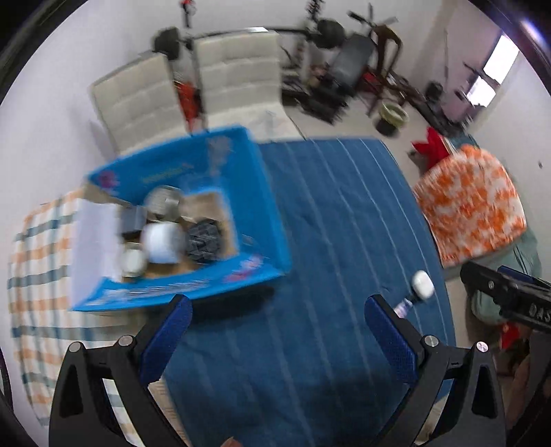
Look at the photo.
1. What's the distance between the blue striped cloth at pixel column 328, row 241 and the case at pixel column 422, row 283?
0.203 m
2. Is the gap between the camera and the blue striped cloth at pixel column 328, row 241 smaller than 0.8 m? Yes or no?
yes
3. how about point column 198, row 308, is it farther than 0.7 m from the camera
Yes or no?
no
